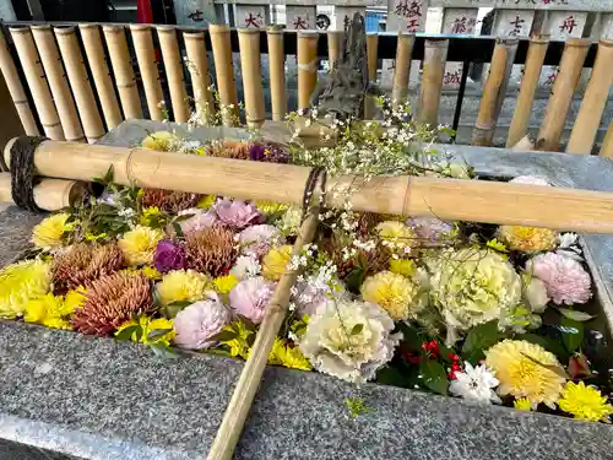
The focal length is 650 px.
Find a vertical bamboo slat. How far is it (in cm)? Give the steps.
Pixel: (80, 84)
Opposite edges: (63, 28), (96, 140)
Size in pixels = √((96 - 63)² + (140 - 28)²) = 117 px
Physical size ≈ 32.4 cm
Distance from the camera = focal length × physical size / size in pixels = 650 × 32.4 / 117 = 180.0 cm
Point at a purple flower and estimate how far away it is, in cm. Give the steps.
Pixel: (236, 212)
Opposite edges: (213, 209), (260, 216)
Size in pixels = √((260 - 213)² + (216 - 209)²) = 48 px
Physical size ≈ 7.2 cm
Distance from the camera = focal length × physical size / size in pixels = 650 × 7.2 / 48 = 97.5 cm
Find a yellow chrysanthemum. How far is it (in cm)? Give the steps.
Pixel: (526, 372)
Opposite edges: (489, 348), (559, 393)
Size in pixels = √((559 - 489)² + (393 - 348)²) = 83 px
Physical size ≈ 9.7 cm
Distance from the camera = focal length × physical size / size in pixels = 650 × 9.7 / 83 = 76.0 cm
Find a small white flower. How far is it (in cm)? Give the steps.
Pixel: (476, 384)
Opposite edges: (451, 380), (499, 398)
Size in pixels = √((499 - 451)² + (398 - 380)²) = 51 px
Physical size ≈ 6.0 cm
Distance from the camera = focal length × physical size / size in pixels = 650 × 6.0 / 51 = 76.5 cm
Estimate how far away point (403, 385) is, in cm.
78.1
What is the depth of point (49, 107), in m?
1.895
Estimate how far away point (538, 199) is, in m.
0.861
